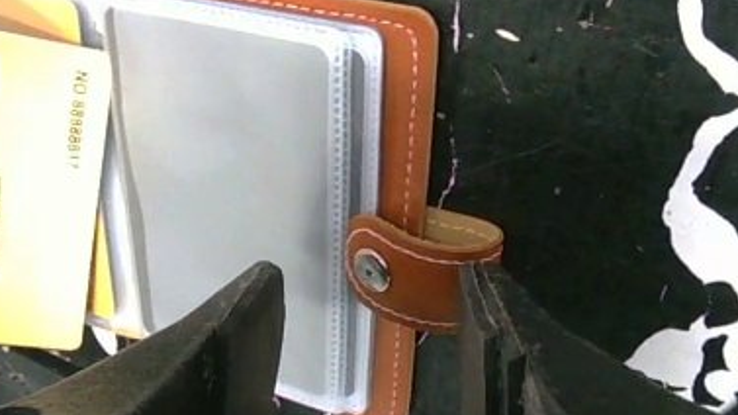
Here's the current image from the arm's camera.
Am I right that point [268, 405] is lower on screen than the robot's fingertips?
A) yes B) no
A)
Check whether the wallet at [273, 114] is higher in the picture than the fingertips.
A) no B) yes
B)
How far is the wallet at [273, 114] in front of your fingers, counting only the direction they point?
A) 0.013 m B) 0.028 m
B)
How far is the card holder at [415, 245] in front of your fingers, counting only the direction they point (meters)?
0.006 m
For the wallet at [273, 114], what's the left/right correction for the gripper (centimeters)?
left by 1.9 cm
